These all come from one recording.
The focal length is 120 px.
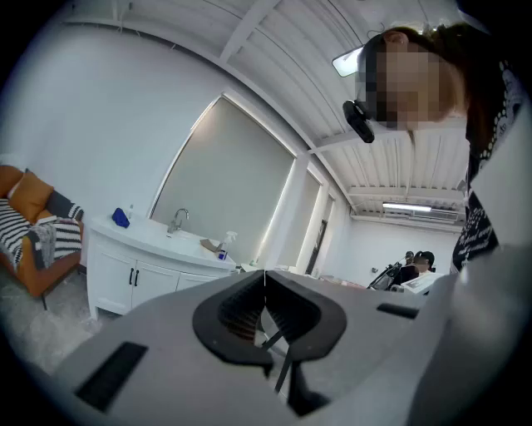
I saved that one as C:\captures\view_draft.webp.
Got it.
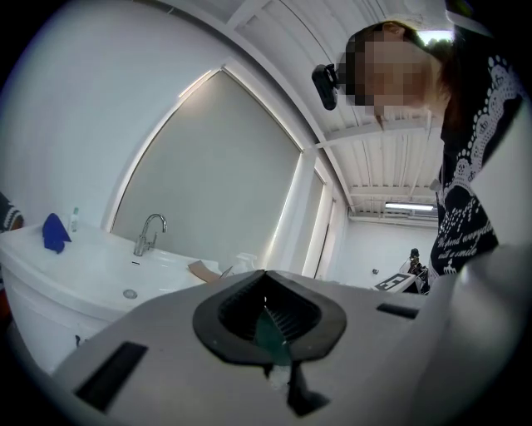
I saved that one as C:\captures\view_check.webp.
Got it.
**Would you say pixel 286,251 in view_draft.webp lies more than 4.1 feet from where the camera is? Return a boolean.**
True

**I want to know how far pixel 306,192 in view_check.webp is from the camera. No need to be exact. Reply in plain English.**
6 feet from the camera.

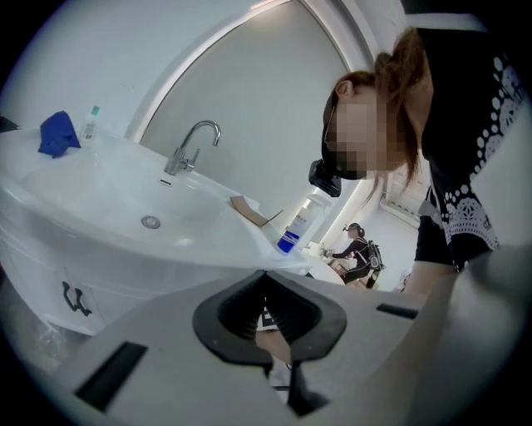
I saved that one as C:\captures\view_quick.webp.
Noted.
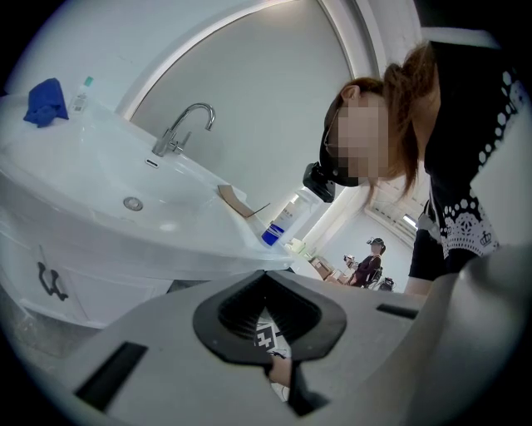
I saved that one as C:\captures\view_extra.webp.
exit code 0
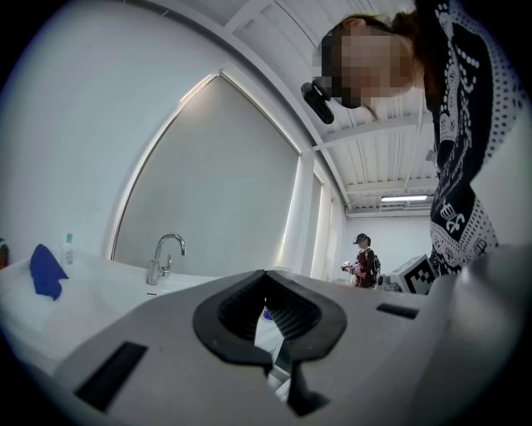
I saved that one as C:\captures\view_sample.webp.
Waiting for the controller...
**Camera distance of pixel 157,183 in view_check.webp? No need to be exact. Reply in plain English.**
The camera is 2 feet from pixel 157,183 in view_check.webp.

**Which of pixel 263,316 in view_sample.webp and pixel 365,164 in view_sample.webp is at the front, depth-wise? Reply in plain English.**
It looks like pixel 263,316 in view_sample.webp is nearer.

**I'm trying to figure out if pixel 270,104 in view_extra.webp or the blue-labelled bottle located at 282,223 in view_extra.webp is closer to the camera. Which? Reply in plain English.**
That's the blue-labelled bottle located at 282,223 in view_extra.webp.

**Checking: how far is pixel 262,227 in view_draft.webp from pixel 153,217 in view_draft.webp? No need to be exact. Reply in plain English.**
Around 5 feet.

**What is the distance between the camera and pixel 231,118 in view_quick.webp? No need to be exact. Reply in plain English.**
That's 2 feet.

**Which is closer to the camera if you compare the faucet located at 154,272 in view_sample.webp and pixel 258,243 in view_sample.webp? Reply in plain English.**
The nearer one is the faucet located at 154,272 in view_sample.webp.

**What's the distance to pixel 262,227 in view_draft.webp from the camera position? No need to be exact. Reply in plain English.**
Close to 6 feet.

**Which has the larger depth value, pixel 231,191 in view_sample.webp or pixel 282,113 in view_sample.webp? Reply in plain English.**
It's pixel 282,113 in view_sample.webp.

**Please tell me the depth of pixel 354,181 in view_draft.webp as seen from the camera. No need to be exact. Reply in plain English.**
The camera is 9 feet from pixel 354,181 in view_draft.webp.

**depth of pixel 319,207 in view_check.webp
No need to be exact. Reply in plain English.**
It's roughly 8 feet from the lens.

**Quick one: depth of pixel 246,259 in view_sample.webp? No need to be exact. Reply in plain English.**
4 feet, roughly.

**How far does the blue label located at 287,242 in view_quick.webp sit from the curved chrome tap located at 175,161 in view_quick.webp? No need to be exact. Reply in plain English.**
It's about 2 feet.

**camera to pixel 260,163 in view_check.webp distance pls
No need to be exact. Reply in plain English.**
That's 4 feet.

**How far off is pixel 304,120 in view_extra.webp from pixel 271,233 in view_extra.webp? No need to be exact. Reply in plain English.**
It comes to 3 feet.

